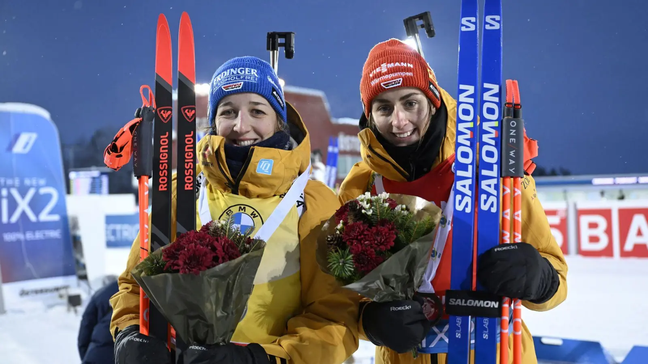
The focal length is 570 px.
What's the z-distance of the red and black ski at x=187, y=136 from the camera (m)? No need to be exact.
1.5 m
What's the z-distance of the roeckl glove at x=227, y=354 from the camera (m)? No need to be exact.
1.2 m
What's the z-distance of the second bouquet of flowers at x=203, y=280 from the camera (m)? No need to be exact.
1.1 m
